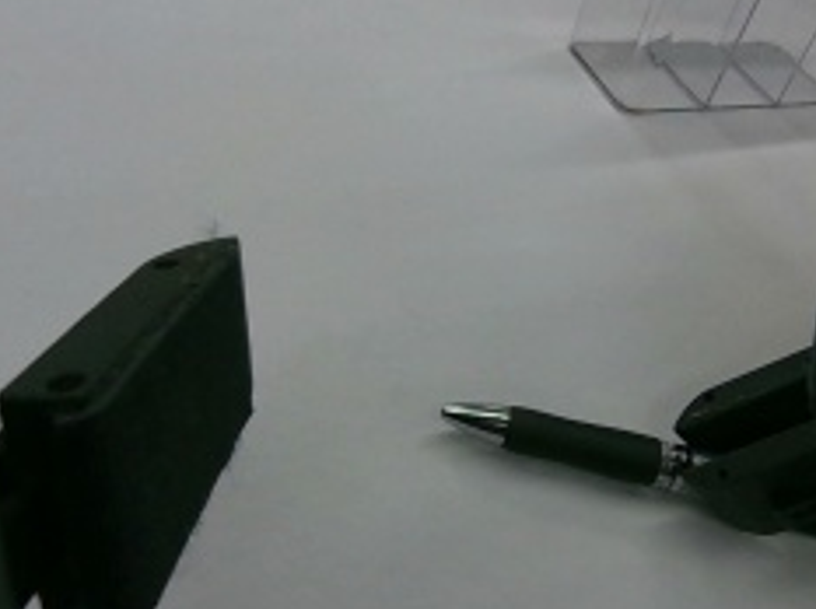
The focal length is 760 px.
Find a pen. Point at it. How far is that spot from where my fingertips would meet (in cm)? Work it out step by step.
Where the fingertips would meet: at (537, 275), depth: about 11.4 cm
Pen: at (635, 460), depth: about 18.5 cm
Forward = object depth - fingertip depth = 18.5 - 11.4 = 7.1 cm
Right of the fingertips: about 3.0 cm
Down from the fingertips: about 5.0 cm
Total distance = sqrt(forward^2 + right^2 + down^2) = sqrt(7.1^2 + 3.0^2 + 5.0^2) = 9.2 cm
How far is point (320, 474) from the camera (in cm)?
17.5
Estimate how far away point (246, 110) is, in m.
0.272
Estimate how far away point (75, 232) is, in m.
0.213
